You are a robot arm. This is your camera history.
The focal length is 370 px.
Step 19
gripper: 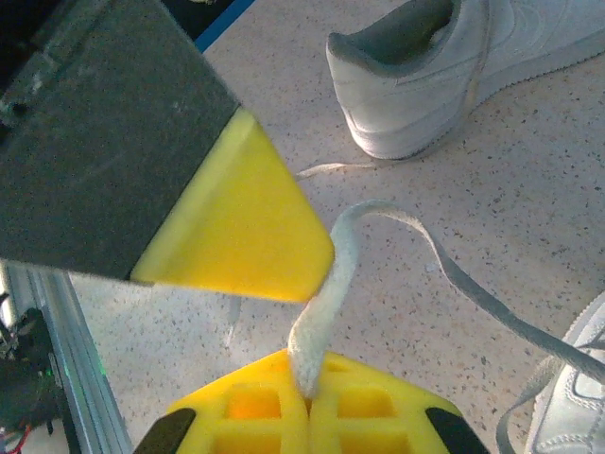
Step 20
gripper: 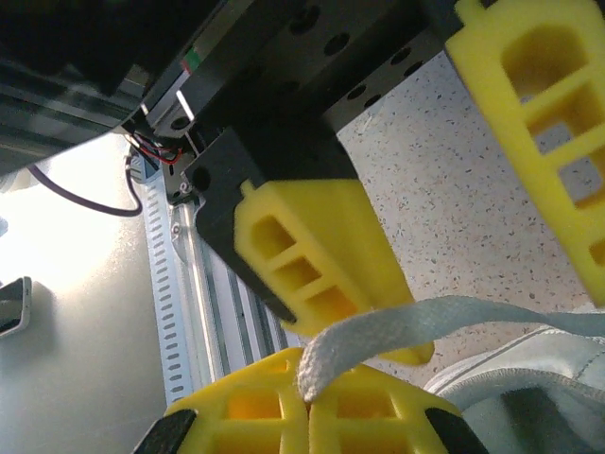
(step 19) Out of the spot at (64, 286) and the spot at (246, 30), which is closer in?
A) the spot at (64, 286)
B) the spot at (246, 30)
A) the spot at (64, 286)
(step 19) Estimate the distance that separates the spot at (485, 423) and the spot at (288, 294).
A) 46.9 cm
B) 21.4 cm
B) 21.4 cm
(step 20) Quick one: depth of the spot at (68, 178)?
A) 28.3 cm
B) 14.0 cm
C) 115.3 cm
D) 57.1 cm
D) 57.1 cm
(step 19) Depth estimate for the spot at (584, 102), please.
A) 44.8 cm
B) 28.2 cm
B) 28.2 cm
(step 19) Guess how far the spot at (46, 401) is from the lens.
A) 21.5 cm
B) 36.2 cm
B) 36.2 cm
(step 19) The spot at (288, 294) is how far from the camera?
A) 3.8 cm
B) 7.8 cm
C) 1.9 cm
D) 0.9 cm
B) 7.8 cm
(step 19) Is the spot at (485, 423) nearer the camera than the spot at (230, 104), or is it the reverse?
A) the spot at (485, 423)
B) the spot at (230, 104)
B) the spot at (230, 104)
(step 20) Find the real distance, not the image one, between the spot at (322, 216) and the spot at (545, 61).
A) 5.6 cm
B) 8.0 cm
A) 5.6 cm
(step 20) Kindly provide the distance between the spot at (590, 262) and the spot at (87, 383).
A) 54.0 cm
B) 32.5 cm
A) 54.0 cm
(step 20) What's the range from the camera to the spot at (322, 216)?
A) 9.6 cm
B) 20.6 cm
A) 9.6 cm
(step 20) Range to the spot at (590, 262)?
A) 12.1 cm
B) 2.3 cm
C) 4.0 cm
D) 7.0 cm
D) 7.0 cm
